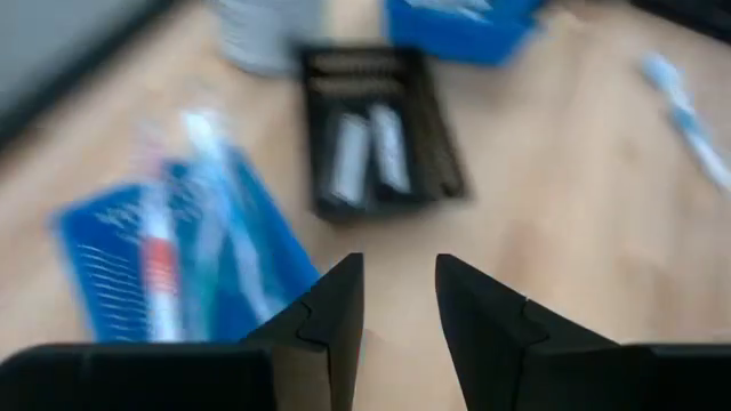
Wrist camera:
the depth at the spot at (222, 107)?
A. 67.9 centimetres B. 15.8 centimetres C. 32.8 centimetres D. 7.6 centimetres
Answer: C
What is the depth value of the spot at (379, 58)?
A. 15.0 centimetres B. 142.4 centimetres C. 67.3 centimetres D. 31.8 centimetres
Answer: D
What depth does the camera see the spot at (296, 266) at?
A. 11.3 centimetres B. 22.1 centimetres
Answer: B
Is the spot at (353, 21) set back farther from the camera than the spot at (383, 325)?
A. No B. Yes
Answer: B
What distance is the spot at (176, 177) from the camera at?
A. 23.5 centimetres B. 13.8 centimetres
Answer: A
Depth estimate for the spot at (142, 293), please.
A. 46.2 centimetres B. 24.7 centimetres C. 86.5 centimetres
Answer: B
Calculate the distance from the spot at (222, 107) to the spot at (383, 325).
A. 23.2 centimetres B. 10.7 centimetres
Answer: A
